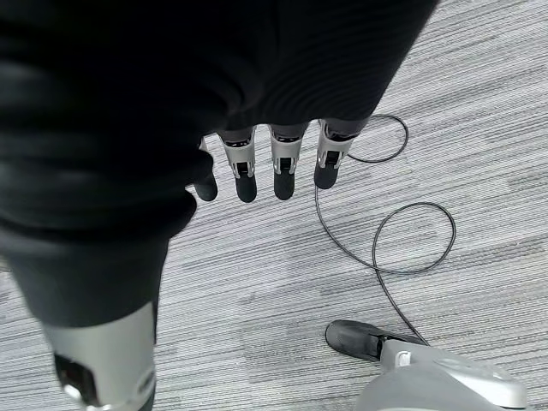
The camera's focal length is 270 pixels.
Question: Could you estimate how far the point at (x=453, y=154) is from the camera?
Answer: about 0.587 m

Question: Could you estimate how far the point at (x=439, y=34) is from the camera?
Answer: about 0.645 m

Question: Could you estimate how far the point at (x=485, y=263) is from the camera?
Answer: about 0.535 m

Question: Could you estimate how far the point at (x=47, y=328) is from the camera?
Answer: about 0.061 m

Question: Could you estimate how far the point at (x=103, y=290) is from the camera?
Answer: about 0.058 m

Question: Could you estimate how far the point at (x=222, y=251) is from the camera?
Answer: about 0.679 m

